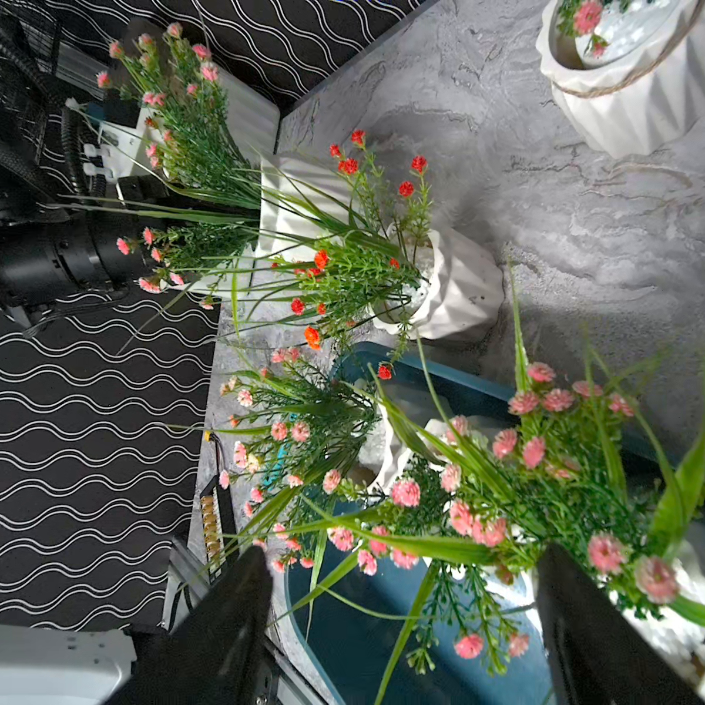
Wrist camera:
Prompt: Relative to the TCP, is the potted gypsophila @ <635, 60> off to the right? Yes or no?
Response: yes

Prompt: In the end effector frame, what up/down move lines me up with the potted gypsophila @ <635, 60> (centimeters)?
Response: up by 12.0 centimeters

Prompt: Need depth of the potted gypsophila @ <635, 60> from the camera. Measure in centimeters.
Response: 20.2 centimeters

